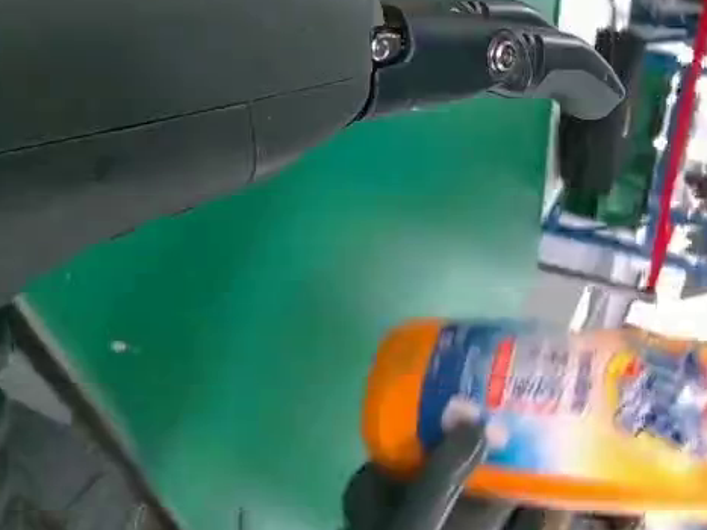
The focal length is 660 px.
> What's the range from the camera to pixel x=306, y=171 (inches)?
roughly 20.6 in
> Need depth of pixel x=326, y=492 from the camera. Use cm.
roughly 74.7 cm
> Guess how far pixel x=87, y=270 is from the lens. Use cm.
roughly 37.0 cm
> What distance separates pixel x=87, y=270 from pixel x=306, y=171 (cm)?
roughly 20.0 cm
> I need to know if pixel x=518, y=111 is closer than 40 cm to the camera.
nope
